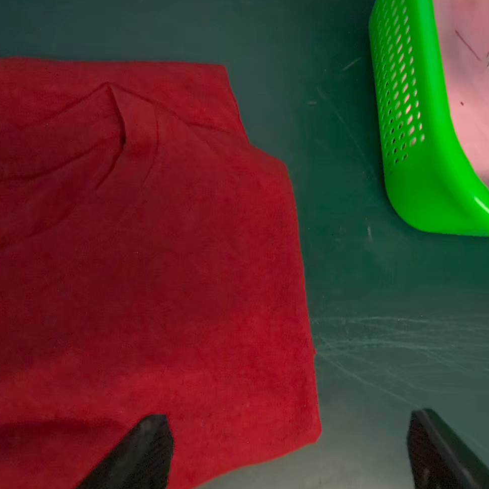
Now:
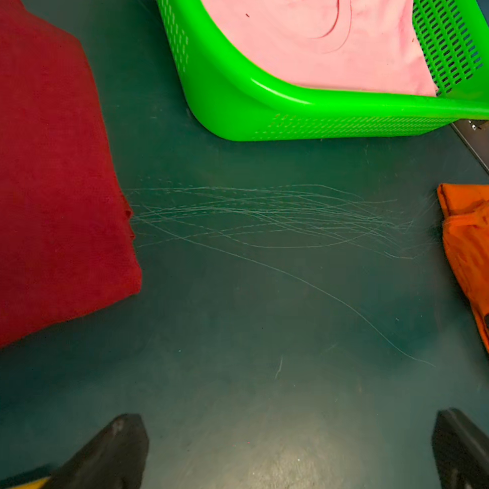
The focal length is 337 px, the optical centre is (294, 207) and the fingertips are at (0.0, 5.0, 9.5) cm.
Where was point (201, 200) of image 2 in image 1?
[373, 332]
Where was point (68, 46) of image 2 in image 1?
[279, 178]
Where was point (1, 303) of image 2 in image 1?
[210, 449]
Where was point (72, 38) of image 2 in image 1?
[283, 166]
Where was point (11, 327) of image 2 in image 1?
[216, 470]
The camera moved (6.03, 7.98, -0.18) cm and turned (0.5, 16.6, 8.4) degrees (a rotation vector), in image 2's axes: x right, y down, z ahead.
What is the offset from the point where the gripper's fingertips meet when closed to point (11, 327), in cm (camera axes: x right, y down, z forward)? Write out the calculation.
Same point in image 1: (216, 470)
Lens distortion: small
With the camera's turn undone = (216, 470) rotated by (-0.5, -16.6, -8.4) degrees = (148, 519)
Parallax in y = 519 - 327 = 192 px
Pixels from centre = 519 - 207 = 312 px
Depth = (focal length · move down - pixels from centre · move ahead) / parallax = (337 · 7.98 - 312 · (-0.18)) / 192 = (2689.26 - (-56.16)) / 192 = 2745.42 / 192 = 14.3 cm
Right of the camera ≈ -12.0 cm
Down from the camera ≈ 4.8 cm
Offset = (right, down, depth) - fingertips = (-12.0, 4.8, 14.3) - (0.0, 5.0, 9.5) = (-12.0, -0.2, 4.8) cm
Between the fingers? no
